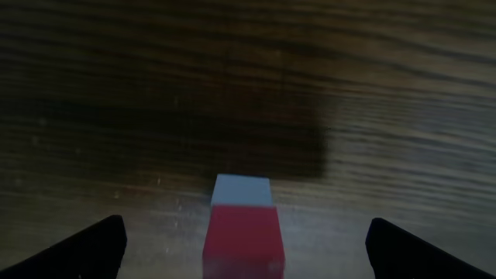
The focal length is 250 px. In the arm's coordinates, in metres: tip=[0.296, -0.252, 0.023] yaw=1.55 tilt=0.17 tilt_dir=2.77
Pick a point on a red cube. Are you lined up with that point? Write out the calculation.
Red cube: pixel (243, 240)
Going straight down, the gripper lands at: (243, 232)
Error right in the picture ≈ 0.001 m
Error up in the picture ≈ 0.006 m, after correcting for the viewing angle (in raw pixels, the point is below the landing spot)
Picture right, in the arm's axes = (cos(yaw), sin(yaw)) = (cos(1.55), sin(1.55)) = (0.021, 1.000)
Picture up, in the arm's axes = (-sin(yaw), cos(yaw)) = (-1.000, 0.021)
Move = error right × picture right + error up × picture up = 0.001 × (0.021, 1.000) + 0.006 × (-1.000, 0.021) = (-0.006, 0.001) m
New position = tip + move = (0.296, -0.252) + (-0.006, 0.001) = (0.290, -0.251) m
Distance to move = √((-0.006)² + 0.001²) = 0.006 m
Lined up (within 0.02 m)? 0.006 < 0.02, so yes
